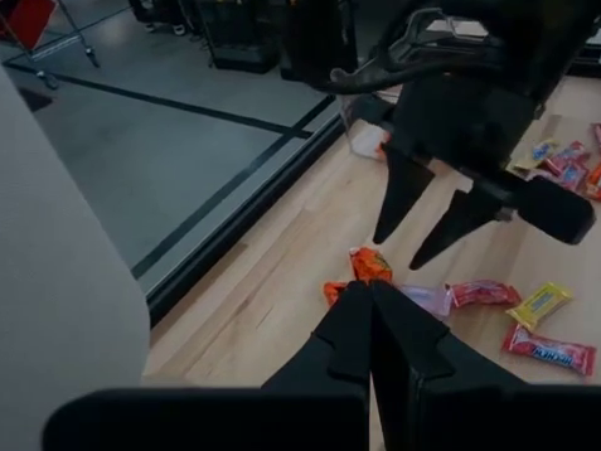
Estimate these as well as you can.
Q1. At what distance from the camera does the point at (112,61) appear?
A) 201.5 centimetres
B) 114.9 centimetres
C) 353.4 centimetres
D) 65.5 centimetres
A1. C)

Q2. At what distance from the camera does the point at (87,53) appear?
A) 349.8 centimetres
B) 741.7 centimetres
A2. A)

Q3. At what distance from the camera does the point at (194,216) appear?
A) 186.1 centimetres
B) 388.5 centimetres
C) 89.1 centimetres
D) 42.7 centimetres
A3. A)

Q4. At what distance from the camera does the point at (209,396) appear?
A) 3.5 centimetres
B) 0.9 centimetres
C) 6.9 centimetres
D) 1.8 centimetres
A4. A)

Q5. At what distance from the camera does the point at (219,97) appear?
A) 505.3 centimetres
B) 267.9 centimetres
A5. B)

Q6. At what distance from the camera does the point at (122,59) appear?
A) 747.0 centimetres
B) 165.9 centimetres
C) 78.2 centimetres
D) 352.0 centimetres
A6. D)

